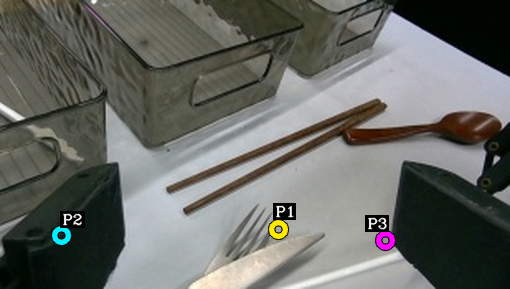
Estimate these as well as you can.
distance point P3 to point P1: 8 centimetres.
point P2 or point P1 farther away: Point P1.
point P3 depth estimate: 27 centimetres.
